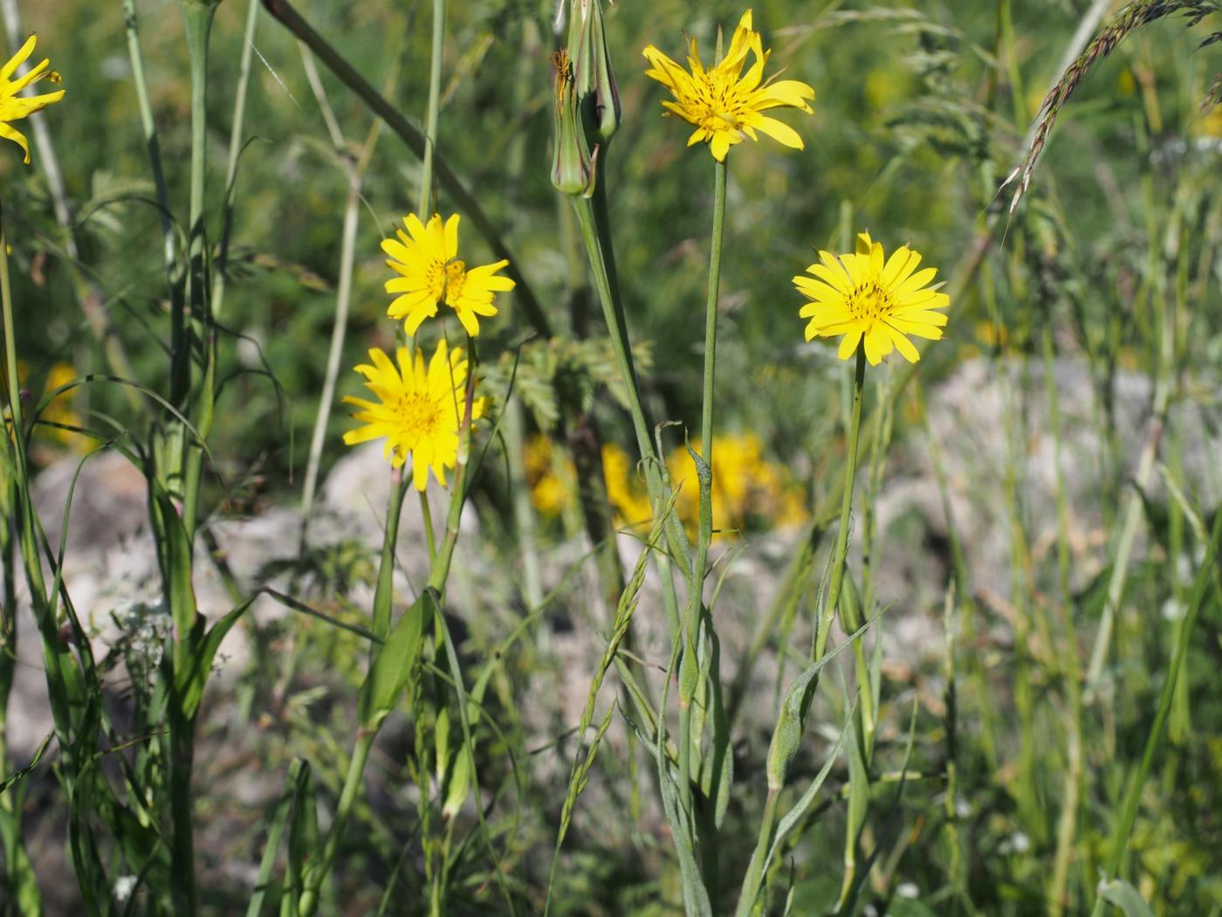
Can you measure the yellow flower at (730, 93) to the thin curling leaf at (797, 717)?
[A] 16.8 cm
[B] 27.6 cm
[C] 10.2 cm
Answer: [A]
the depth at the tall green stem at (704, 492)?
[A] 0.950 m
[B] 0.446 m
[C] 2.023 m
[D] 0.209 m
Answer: [B]
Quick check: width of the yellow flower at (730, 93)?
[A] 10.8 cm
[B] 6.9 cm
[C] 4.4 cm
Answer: [C]
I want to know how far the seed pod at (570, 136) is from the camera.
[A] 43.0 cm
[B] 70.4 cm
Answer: [A]
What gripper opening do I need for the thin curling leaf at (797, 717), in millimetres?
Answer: 8 mm
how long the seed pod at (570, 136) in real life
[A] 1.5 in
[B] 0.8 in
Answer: [A]
